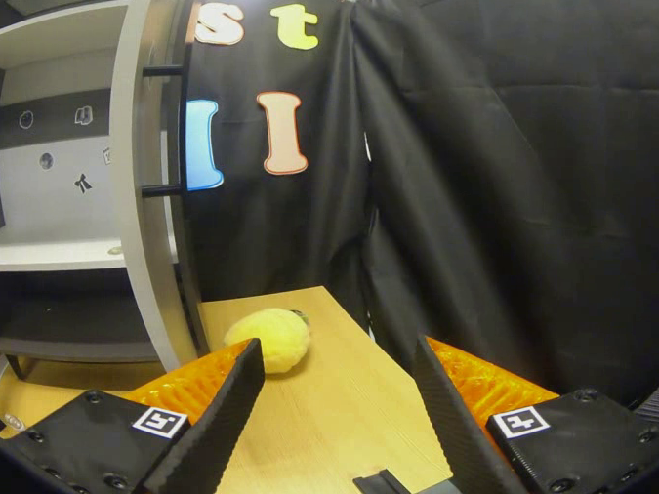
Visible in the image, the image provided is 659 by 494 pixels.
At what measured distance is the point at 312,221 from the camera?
1.102m

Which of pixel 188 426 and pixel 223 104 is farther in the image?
pixel 223 104

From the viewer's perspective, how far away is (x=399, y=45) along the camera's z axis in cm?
84.2

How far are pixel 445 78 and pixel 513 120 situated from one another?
0.265 m

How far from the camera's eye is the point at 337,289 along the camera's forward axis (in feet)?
4.024

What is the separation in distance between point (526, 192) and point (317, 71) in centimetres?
86.5

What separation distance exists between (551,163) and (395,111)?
0.562 m

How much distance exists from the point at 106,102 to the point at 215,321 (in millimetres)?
701

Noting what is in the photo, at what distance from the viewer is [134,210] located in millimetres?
172

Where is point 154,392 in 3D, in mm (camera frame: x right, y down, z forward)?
(-65, 64, 92)

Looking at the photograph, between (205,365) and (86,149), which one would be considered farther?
(86,149)

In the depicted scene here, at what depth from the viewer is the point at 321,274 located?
3.832ft

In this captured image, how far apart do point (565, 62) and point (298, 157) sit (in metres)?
0.872

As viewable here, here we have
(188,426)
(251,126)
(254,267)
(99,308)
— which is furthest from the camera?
(254,267)

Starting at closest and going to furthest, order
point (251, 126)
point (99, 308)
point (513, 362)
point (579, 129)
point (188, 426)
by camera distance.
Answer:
point (188, 426)
point (579, 129)
point (99, 308)
point (513, 362)
point (251, 126)

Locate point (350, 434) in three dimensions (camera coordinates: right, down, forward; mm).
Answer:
(35, 398, 481)

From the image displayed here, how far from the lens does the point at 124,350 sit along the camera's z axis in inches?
19.36

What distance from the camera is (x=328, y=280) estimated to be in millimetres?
1194

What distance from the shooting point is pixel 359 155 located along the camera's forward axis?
3.579 ft

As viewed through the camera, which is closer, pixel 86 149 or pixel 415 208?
pixel 86 149

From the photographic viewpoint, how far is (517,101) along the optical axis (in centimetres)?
59.5

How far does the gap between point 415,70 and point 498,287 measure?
0.793m

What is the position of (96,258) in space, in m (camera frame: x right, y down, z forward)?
(-0.370, 0.033, 0.397)
